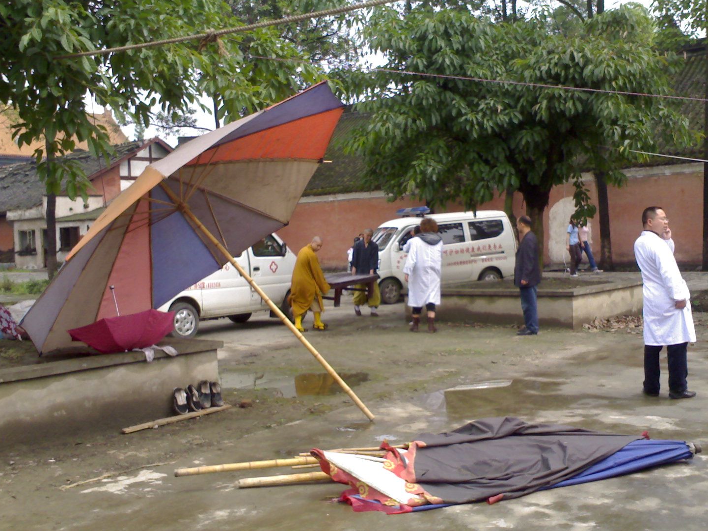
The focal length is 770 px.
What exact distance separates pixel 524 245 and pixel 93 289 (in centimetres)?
682

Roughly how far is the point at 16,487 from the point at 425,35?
10.1 meters

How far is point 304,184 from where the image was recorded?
7470mm

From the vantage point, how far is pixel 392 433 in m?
6.41

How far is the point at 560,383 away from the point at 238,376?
3.87 meters

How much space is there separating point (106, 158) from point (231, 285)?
6.52 metres

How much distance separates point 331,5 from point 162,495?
1057cm

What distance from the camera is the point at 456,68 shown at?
1291 centimetres

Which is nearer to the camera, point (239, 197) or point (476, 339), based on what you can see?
point (239, 197)

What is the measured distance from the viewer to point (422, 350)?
35.1ft

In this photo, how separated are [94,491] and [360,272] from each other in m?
11.4

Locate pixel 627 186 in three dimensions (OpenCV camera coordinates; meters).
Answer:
(8.02, -2.32, 22.45)

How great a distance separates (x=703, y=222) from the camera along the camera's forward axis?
2045 centimetres

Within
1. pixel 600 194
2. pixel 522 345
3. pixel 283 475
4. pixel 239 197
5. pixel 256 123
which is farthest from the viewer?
pixel 600 194

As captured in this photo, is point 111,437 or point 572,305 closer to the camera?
point 111,437

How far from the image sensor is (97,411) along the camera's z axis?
6636 mm

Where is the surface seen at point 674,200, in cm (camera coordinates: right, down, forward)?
(896, -181, 2141)

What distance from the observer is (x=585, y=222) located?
1634 centimetres

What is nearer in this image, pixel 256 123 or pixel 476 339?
pixel 256 123

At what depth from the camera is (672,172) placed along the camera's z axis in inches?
843

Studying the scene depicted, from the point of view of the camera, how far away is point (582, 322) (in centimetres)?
1201

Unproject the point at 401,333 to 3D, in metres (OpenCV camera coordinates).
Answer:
(0.78, 1.12, 12.58)

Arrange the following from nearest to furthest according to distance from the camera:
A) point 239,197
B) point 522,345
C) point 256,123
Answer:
point 256,123, point 239,197, point 522,345
